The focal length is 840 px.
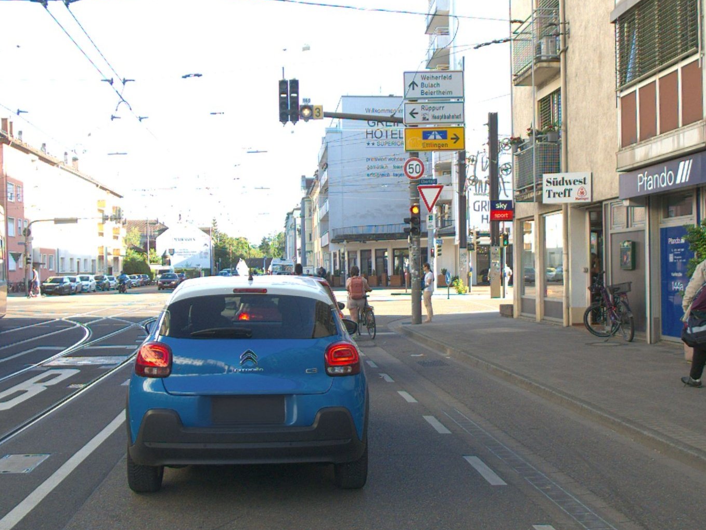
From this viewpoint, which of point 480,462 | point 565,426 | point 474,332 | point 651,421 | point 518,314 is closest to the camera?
point 480,462

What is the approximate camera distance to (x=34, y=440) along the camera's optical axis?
7786 mm

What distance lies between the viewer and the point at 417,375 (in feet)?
42.7

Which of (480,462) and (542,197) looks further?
(542,197)

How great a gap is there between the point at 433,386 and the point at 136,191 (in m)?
31.6

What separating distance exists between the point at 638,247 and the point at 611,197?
4.78ft

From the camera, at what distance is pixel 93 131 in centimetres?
5041

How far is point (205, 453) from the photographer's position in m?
5.35

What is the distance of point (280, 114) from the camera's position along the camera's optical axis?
2293 cm

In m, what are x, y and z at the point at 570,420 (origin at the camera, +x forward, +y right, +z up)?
(8.62, 2.22, -1.51)

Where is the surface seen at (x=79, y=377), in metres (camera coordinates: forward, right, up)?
(12.24, -4.00, -1.56)

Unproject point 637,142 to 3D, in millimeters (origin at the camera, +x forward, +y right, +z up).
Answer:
(14171, 4773, 1951)

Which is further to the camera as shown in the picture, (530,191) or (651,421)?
(530,191)

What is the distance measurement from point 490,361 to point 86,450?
735 cm

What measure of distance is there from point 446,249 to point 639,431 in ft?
198

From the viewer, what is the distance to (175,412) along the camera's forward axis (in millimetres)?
5476

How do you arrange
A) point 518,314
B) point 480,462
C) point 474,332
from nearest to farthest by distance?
point 480,462
point 474,332
point 518,314

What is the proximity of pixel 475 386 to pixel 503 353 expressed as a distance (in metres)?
3.09

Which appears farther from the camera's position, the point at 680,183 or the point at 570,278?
the point at 570,278

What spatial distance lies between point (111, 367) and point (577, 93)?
11.4 meters

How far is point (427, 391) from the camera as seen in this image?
11264mm

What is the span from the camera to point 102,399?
32.9ft

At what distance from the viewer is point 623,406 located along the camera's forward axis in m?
8.64
